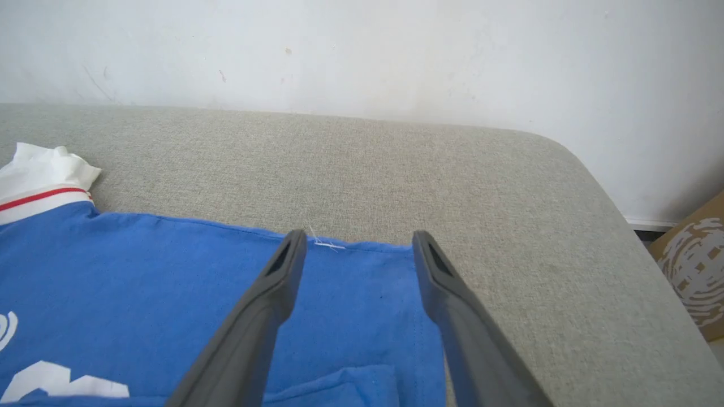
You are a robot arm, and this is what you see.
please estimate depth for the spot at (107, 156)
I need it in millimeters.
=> ~296 mm
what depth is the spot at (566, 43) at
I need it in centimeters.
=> ~39 cm
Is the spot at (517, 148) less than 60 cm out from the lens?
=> yes
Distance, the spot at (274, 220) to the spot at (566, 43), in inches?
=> ~19 in
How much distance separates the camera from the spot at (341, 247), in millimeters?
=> ~226 mm
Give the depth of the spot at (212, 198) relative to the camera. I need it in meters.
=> ~0.26 m
